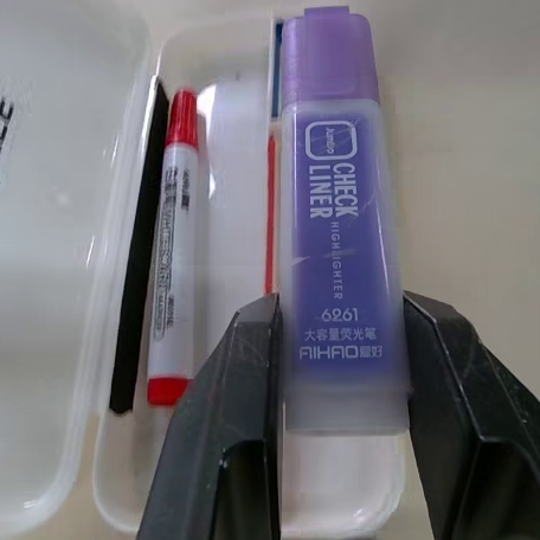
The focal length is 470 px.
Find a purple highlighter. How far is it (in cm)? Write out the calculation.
Pixel: (336, 237)
Endpoints: (282, 223), (392, 219)
Span in pixels = √((392 - 282)² + (223 - 219)²) = 110 px
Real span ≈ 2.4 cm
Depth = focal length · real span / span in pixels = 470 · 2.4 / 110 = 10.3 cm
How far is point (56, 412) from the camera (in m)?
0.14
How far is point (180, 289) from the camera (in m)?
0.16
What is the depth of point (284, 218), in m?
0.10
